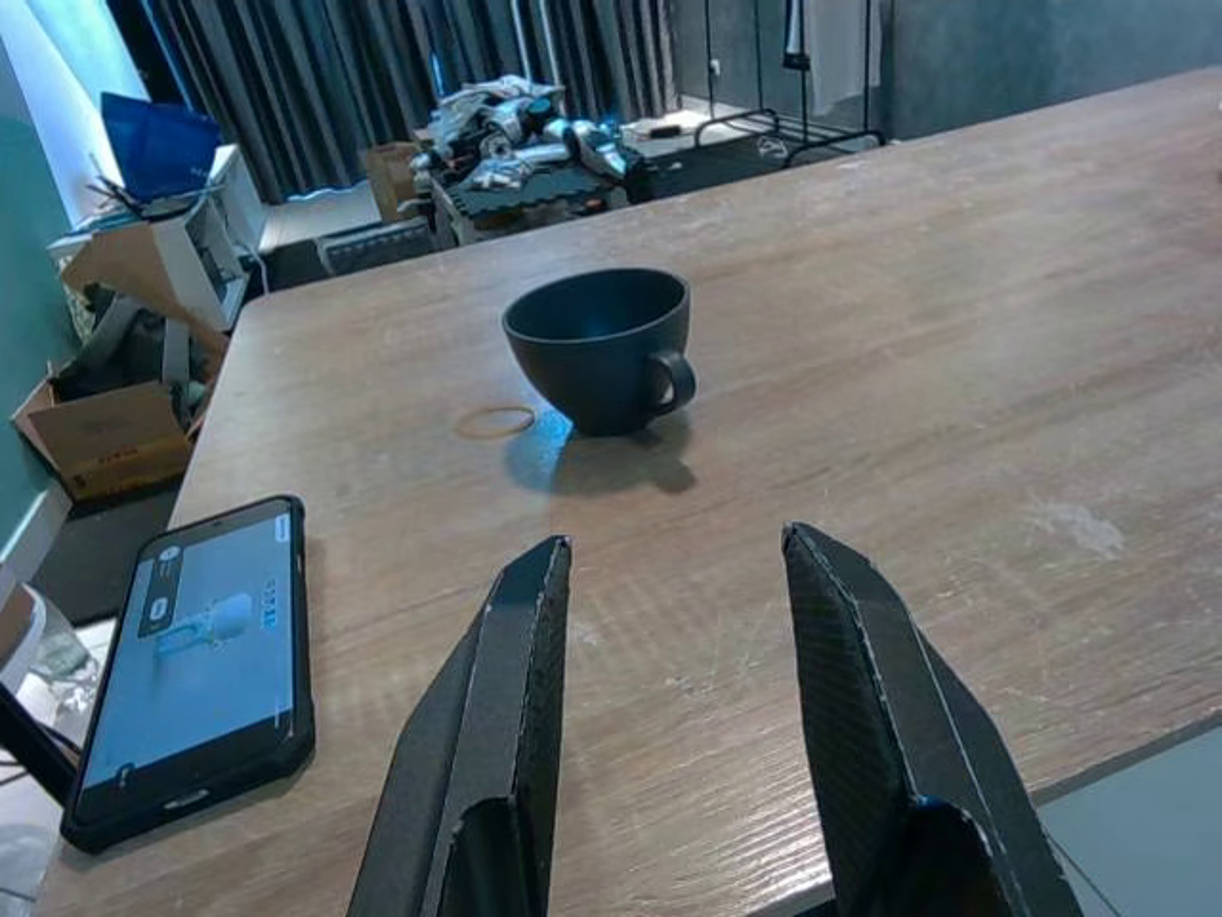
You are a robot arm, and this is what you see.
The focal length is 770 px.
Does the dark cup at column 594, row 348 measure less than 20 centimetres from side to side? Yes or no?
Yes.
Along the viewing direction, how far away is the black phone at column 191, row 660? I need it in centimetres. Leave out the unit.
28.8
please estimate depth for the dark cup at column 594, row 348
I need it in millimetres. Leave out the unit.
352
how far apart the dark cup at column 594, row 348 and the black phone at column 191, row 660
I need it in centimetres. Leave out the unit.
20.5
